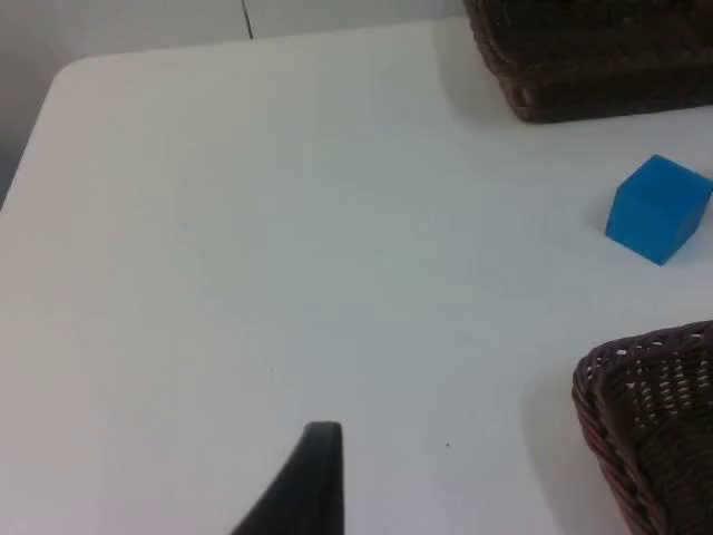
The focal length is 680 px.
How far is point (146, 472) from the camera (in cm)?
43.4
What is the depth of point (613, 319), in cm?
47.9
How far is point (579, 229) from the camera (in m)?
0.536
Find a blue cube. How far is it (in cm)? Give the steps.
Position in the image: (660, 203)
Edges: (635, 251), (678, 165)
Span in the image = sqrt((678 - 635)**2 + (251 - 165)**2) = 96 px
Physical span ~ 6.8 cm
Depth = focal length * physical span / span in the image = 680 * 6.8 / 96 = 48.2 cm
